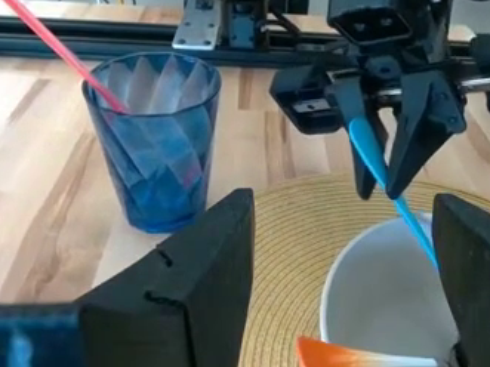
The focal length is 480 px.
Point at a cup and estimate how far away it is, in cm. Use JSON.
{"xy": [156, 138], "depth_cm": 30.2}
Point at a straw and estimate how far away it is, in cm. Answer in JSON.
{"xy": [40, 27], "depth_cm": 28.0}
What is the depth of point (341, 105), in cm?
32.3
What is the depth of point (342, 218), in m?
0.389
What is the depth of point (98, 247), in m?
0.343
